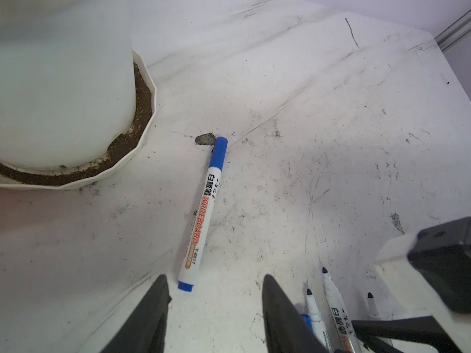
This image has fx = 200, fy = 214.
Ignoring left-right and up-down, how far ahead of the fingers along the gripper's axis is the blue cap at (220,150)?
The blue cap at (220,150): 130 millimeters.
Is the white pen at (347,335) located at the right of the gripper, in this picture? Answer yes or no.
Yes
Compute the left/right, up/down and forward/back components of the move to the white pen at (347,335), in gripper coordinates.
It's 116 millimeters to the right, 113 millimeters down and 35 millimeters forward in the gripper's frame.
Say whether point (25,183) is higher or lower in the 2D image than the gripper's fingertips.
In the 2D image, point (25,183) appears higher than the gripper's fingertips.
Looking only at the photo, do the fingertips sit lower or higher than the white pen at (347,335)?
In the photo, the fingertips appear higher than the white pen at (347,335).
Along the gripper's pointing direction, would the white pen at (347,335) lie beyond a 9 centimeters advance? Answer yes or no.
No
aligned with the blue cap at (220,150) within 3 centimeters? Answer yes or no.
Yes
